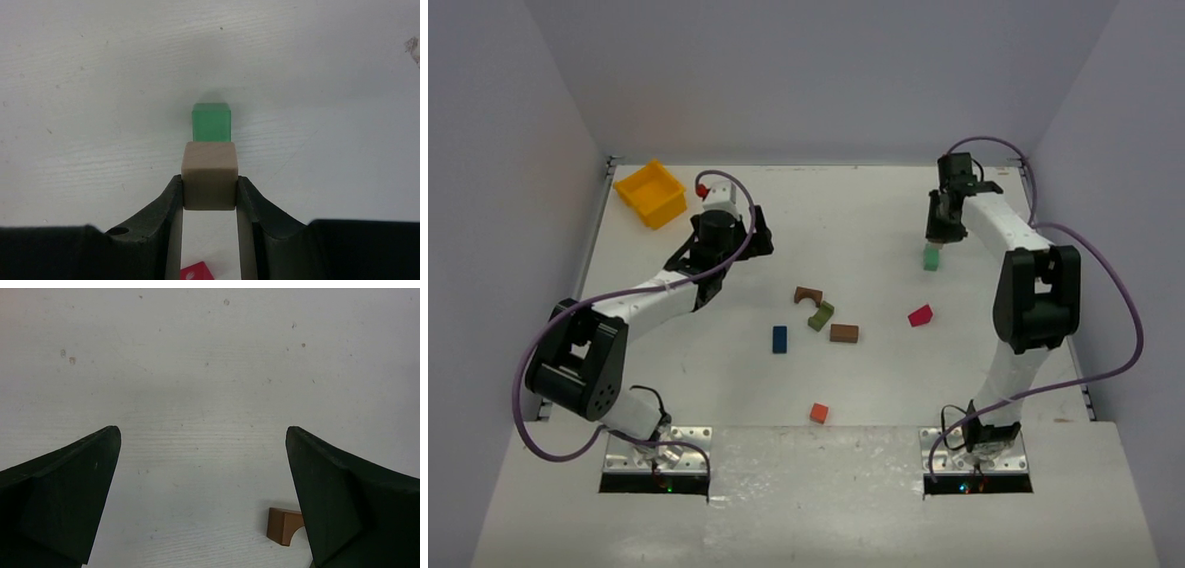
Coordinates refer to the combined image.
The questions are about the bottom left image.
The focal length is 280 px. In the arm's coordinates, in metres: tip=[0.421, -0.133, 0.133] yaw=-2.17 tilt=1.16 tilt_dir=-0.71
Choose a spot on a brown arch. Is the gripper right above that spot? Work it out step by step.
Brown arch: pixel (285, 524)
Going straight down, the gripper lands at: (172, 464)
Offset right in the image ≈ 0.105 m
Offset up in the image ≈ -0.055 m
Image right, in the arm's axes = (cos(yaw), sin(yaw)) = (cos(-2.17), sin(-2.17)) = (-0.564, -0.826)
Image up, in the arm's axes = (-sin(yaw), cos(yaw)) = (0.826, -0.564)
Move = offset right × image right + offset up × image up = 0.105 × (-0.564, -0.826) + (-0.055) × (0.826, -0.564) = (-0.105, -0.056) m
Target = tip + move = (0.421, -0.133) + (-0.105, -0.056) = (0.316, -0.189) m
Length of the move = √((-0.105)² + (-0.056)²) = 0.119 m
Lined up (within 0.02 m)? 0.119 ≥ 0.02, so no
